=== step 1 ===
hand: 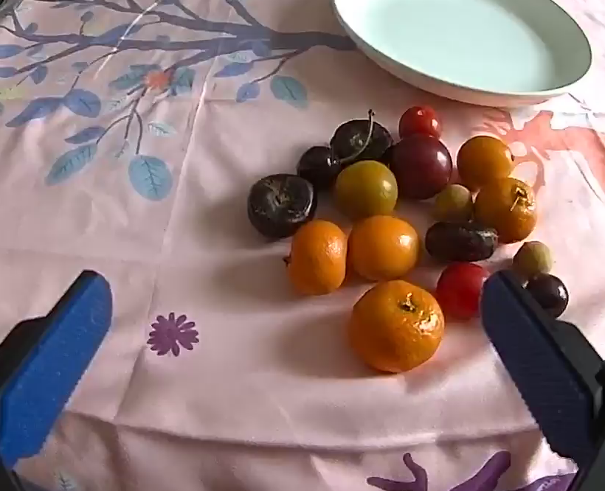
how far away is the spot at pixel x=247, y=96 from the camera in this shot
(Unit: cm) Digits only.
33.3
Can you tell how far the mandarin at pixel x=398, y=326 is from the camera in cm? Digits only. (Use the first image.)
20.1
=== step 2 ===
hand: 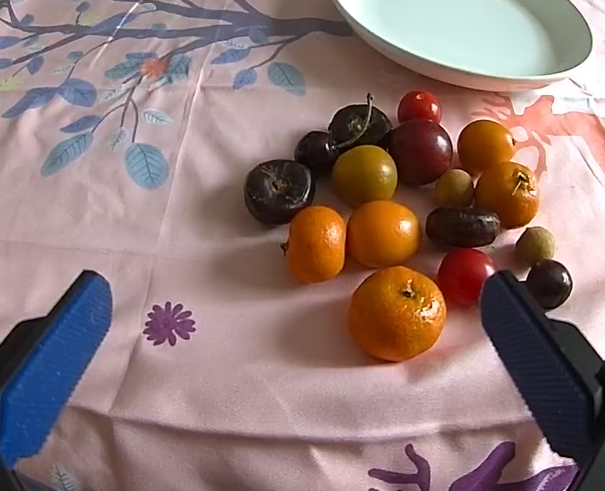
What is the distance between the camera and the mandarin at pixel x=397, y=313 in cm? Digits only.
19.6
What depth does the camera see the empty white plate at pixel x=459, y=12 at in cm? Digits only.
37.8
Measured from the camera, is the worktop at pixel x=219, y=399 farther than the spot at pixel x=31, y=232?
Nope.
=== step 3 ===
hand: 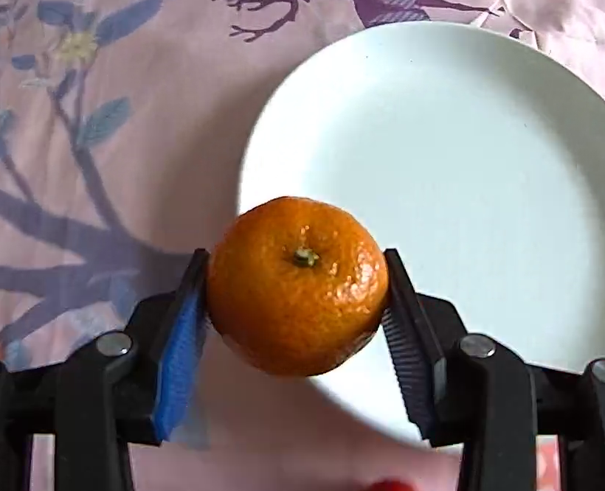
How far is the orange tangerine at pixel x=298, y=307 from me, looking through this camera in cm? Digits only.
9.8
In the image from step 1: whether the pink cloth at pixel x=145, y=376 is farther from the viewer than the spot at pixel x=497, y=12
Nope.
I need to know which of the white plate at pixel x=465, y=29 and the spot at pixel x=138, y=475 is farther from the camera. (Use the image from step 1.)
white plate at pixel x=465, y=29
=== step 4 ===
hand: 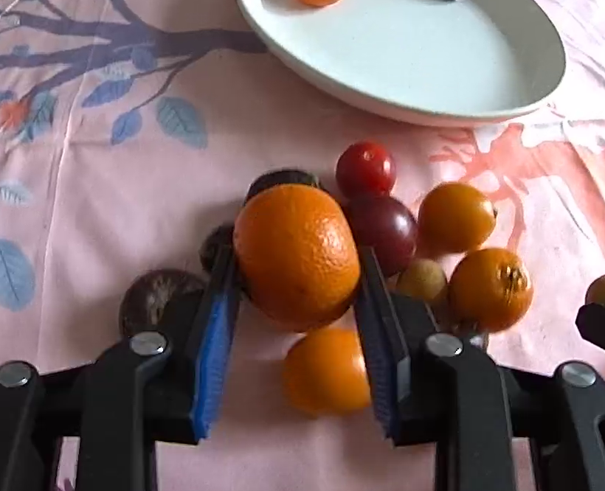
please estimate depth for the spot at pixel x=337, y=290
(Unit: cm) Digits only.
11.0
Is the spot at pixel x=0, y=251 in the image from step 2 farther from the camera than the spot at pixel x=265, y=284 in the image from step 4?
Yep.
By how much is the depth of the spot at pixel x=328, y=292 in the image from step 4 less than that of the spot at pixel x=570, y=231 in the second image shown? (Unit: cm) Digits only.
14.8
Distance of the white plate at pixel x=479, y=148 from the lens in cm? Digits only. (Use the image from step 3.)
25.9
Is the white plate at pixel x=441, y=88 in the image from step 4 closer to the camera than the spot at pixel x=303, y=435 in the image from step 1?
Nope.
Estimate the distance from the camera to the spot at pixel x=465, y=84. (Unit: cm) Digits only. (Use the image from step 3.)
27.1
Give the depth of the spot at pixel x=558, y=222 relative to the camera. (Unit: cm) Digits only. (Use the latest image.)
24.3
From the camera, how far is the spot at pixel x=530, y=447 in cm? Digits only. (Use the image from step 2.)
18.3
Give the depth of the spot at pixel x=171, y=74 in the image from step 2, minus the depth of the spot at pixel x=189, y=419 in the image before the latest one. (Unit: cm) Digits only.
12.4
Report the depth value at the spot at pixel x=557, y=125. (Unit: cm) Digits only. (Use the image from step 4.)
28.2
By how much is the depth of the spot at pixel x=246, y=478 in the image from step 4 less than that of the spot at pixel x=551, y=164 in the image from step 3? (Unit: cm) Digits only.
9.3
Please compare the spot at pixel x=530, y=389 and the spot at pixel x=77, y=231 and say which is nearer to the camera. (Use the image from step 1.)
spot at pixel x=530, y=389
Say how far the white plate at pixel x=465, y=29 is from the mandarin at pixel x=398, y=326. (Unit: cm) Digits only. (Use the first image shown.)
32.6
